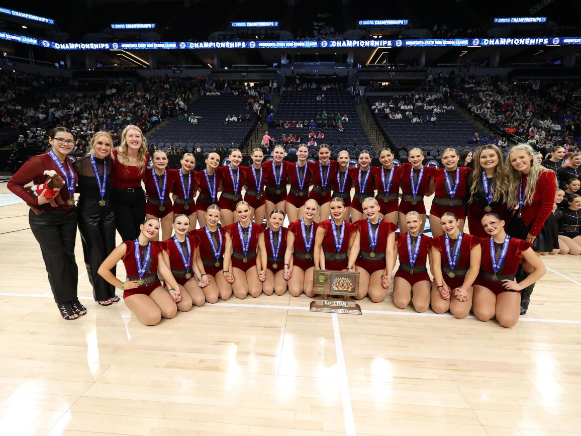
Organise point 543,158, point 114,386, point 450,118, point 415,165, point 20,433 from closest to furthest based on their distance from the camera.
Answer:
point 20,433 < point 114,386 < point 415,165 < point 543,158 < point 450,118

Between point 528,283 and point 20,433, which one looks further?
point 528,283

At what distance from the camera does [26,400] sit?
210 centimetres

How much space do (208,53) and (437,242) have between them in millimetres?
29738

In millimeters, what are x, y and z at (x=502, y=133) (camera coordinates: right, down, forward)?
(9454, -3780, 14142)

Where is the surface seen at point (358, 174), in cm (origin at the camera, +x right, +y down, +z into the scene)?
(91, -59, 425)

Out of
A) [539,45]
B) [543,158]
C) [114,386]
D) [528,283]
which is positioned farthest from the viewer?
[539,45]

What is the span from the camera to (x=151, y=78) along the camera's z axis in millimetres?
24516

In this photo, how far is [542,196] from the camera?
2863mm

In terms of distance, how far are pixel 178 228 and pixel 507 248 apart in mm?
3108

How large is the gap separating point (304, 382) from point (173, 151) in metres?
12.0

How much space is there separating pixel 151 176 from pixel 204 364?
7.48ft

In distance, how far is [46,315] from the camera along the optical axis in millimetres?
3183

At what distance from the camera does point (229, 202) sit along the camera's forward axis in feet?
14.3

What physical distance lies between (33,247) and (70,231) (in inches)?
125

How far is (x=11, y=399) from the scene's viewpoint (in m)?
2.11

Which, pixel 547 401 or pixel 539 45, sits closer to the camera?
pixel 547 401

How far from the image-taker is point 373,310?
11.0ft

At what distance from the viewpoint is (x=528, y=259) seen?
2.90 m

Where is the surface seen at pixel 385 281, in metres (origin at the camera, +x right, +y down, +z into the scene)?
(1.00, 0.66, 3.32)

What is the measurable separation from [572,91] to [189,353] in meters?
27.1

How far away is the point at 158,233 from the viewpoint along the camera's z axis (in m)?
3.11

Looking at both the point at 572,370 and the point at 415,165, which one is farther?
the point at 415,165
